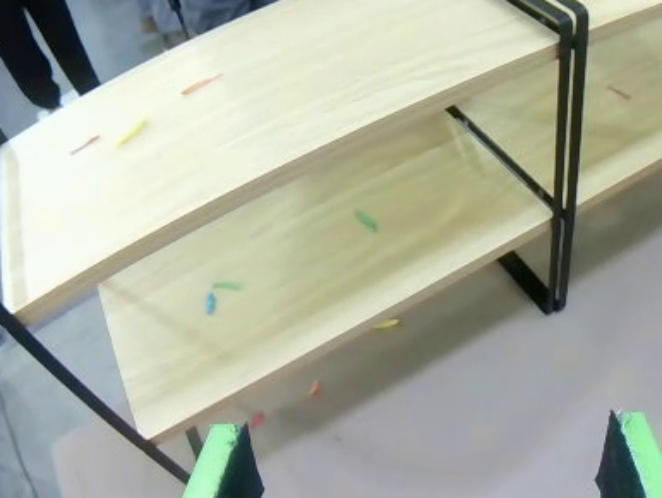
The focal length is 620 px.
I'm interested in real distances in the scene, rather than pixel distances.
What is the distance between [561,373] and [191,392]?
364 mm

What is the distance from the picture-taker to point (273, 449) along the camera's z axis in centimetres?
62.4

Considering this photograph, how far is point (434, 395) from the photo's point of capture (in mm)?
617

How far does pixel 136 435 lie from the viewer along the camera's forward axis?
18.36 inches

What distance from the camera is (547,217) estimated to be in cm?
52.5

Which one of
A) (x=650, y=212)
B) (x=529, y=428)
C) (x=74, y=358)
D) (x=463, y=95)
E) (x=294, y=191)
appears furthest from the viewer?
(x=74, y=358)

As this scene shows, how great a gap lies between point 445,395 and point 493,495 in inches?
4.60

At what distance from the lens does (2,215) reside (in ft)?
1.35

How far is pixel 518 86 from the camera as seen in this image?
2.105 feet

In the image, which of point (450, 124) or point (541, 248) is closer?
point (450, 124)

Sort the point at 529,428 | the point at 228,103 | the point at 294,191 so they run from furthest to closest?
the point at 294,191 → the point at 529,428 → the point at 228,103

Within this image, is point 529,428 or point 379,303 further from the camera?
point 529,428

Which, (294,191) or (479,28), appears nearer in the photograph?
(479,28)

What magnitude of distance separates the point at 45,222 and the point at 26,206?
0.105 ft

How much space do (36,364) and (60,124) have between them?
67.25 inches

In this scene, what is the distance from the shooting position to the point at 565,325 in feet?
2.06

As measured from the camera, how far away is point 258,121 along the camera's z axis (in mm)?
402

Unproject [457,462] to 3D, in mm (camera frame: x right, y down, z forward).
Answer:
(118, 207, 568)

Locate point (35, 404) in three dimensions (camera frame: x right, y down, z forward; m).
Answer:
(-0.971, 0.486, 1.825)

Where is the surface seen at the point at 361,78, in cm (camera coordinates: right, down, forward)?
(1.8, -11.4, 40.6)

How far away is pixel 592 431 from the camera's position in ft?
1.80

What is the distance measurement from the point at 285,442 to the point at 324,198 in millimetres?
253

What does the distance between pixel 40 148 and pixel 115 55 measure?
2815mm
